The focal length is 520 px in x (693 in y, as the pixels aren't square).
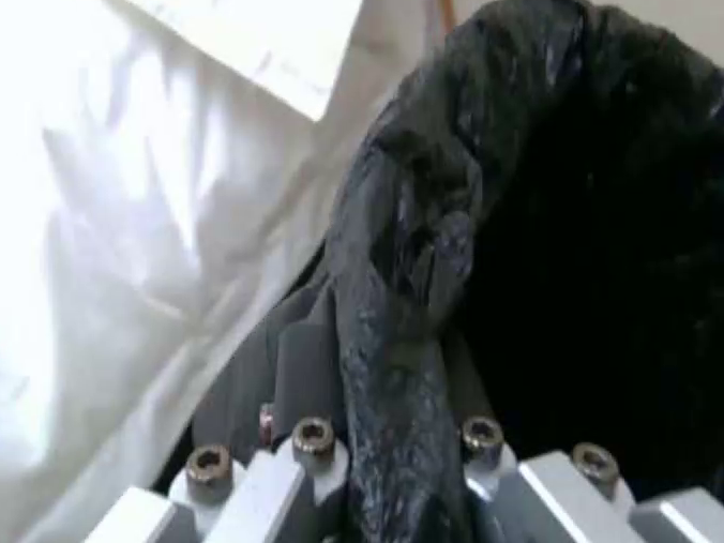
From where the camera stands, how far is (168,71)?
31.6 cm

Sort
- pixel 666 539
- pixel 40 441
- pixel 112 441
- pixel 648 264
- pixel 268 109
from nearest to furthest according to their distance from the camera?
pixel 666 539, pixel 648 264, pixel 40 441, pixel 112 441, pixel 268 109

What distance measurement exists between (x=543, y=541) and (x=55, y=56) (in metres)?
0.292

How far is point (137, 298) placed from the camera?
0.949 ft

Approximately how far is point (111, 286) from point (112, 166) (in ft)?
0.167

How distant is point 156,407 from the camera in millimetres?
308

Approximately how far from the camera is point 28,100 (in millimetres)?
253

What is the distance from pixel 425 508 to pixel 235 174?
0.285 meters

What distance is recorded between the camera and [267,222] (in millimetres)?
377

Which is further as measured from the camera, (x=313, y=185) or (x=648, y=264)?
(x=313, y=185)

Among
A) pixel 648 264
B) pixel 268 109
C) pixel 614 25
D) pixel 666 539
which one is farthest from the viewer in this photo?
pixel 268 109

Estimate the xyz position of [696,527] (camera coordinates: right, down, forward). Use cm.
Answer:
(5.0, 2.9, 8.0)

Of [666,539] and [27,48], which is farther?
[27,48]

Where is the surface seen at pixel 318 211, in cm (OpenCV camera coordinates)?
(-3.6, -3.6, 42.4)

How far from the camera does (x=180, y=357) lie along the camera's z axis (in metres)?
0.324

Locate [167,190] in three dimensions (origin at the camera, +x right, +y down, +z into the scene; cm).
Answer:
(-11.8, -3.7, 30.9)

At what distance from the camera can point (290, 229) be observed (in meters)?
0.400

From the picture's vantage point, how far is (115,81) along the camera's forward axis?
0.290m

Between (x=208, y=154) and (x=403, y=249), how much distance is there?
9.44 inches

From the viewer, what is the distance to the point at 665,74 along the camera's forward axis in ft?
0.571

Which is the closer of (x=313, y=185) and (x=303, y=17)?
(x=303, y=17)

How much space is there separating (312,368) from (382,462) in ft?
0.084

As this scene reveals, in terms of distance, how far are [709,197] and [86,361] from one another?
27.8cm
